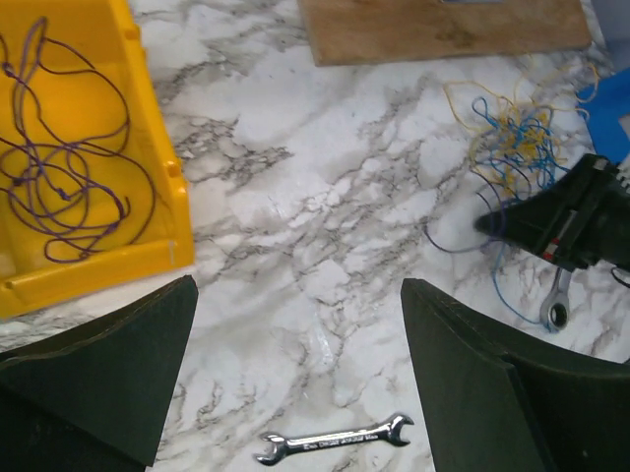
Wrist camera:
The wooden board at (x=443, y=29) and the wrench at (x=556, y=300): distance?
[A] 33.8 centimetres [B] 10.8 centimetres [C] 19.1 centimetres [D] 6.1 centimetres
A
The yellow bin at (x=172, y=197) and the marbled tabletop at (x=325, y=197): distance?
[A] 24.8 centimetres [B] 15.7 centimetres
B
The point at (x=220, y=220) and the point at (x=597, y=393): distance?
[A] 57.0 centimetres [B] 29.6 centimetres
B
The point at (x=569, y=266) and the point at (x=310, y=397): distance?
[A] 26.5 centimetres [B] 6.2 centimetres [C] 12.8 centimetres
A
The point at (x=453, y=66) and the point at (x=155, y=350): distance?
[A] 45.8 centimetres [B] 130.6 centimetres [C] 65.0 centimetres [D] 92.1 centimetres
A
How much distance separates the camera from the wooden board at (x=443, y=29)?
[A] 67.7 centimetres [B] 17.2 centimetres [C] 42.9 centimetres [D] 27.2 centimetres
C
